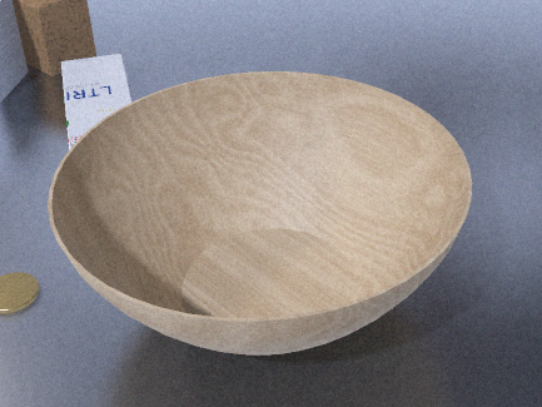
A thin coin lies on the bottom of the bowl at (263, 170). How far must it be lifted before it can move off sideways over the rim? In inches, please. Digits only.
2.1

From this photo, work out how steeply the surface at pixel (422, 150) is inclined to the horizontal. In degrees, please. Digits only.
64

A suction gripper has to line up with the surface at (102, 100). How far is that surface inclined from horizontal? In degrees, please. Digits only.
0

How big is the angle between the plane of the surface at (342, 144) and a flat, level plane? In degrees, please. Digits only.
54

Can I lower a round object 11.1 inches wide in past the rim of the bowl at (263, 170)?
No

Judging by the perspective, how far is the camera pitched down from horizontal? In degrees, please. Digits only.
37

